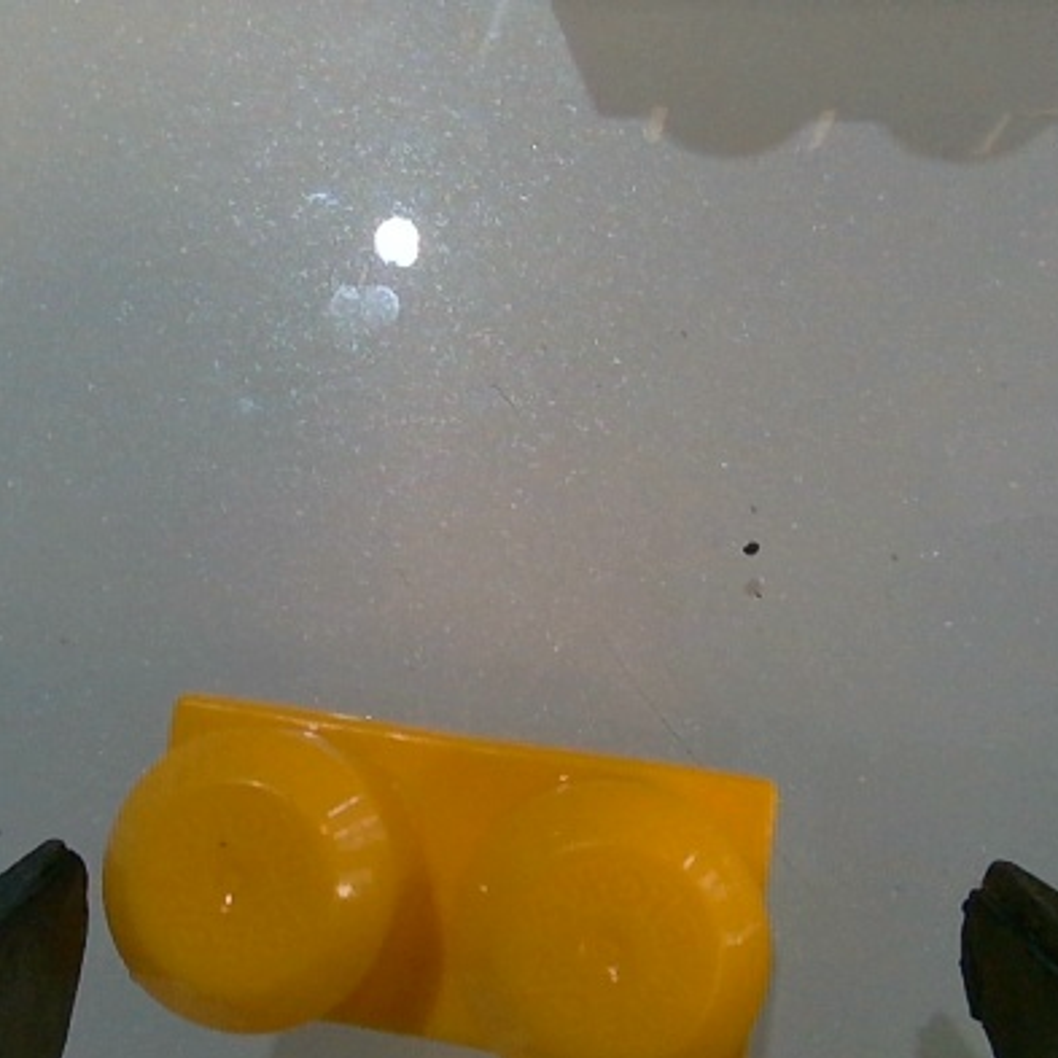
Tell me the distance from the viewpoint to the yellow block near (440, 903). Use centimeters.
I'd estimate 10.0 cm.

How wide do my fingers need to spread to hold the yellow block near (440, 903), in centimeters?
Somewhere near 2.8 cm.

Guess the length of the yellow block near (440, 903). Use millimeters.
Approximately 57 mm.

